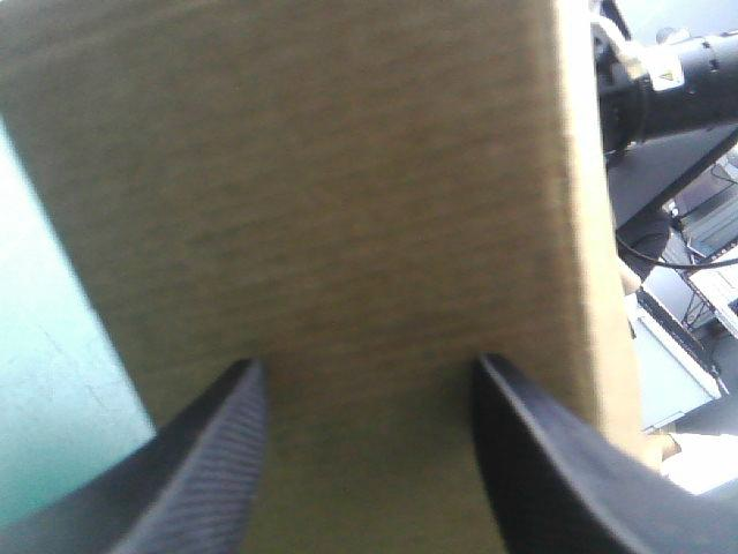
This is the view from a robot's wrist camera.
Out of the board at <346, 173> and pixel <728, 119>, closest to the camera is the board at <346, 173>.
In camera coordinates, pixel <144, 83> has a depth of 104 millimeters.
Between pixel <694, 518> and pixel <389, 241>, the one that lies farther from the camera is pixel <389, 241>.
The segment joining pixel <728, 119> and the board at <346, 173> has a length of 347 millimeters.
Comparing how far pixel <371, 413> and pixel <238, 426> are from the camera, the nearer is pixel <238, 426>.
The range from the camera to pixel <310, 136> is 105 millimeters.
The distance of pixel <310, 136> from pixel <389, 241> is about 25 millimeters.
